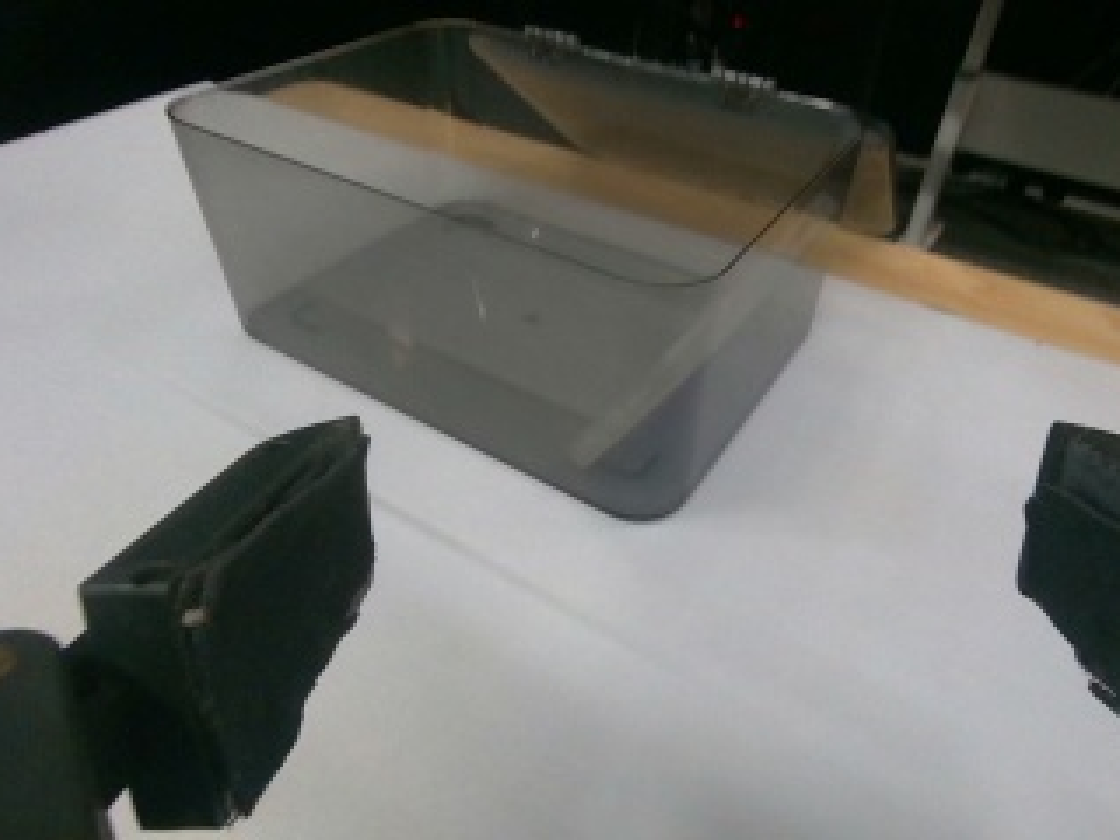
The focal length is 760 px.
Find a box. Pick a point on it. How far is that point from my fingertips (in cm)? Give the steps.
Where the fingertips would meet: at (678, 463), depth ≈ 11.2 cm
Box: at (519, 211), depth ≈ 44.0 cm
Forward = object depth − fingertip depth = 44.0 − 11.2 = 32.8 cm
Right of the fingertips ≈ -6.6 cm
Down from the fingertips ≈ -12.6 cm
Straight-line distance = √(forward² + right² + down²) = √(32.8² + (-6.6)² + (-12.6)²) = 35.8 cm
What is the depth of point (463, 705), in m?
0.22
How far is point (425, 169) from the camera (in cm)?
42.2
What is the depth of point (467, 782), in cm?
19.9
